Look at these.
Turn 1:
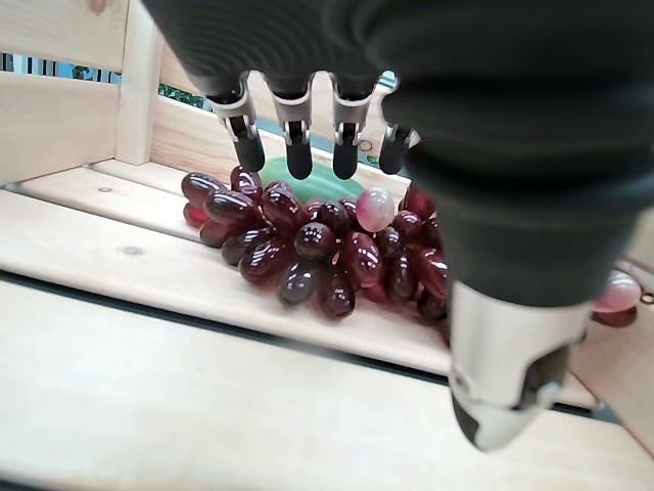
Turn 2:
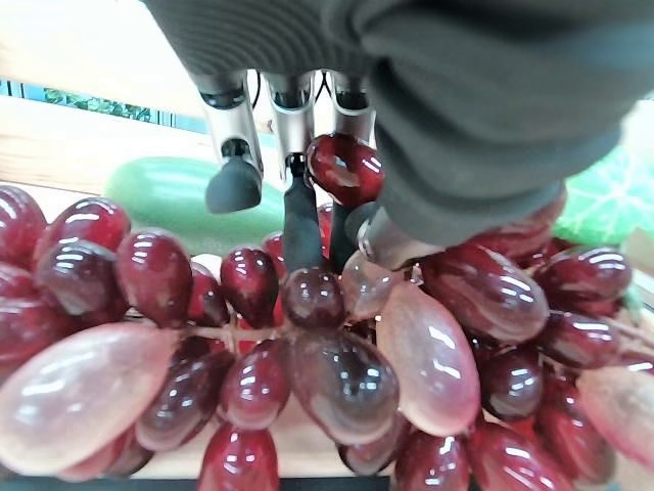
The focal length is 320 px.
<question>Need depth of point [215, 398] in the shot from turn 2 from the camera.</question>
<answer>3.9 inches.</answer>
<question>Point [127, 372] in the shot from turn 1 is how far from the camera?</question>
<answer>4.7 inches.</answer>
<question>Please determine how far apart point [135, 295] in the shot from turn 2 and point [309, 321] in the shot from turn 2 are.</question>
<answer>2.0 inches.</answer>
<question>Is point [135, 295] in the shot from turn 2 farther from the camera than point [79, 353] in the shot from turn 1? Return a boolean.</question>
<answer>False</answer>
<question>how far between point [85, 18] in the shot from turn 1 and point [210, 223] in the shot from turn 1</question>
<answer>8.4 inches.</answer>
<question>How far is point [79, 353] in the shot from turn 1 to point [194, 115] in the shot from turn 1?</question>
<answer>12.5 inches.</answer>
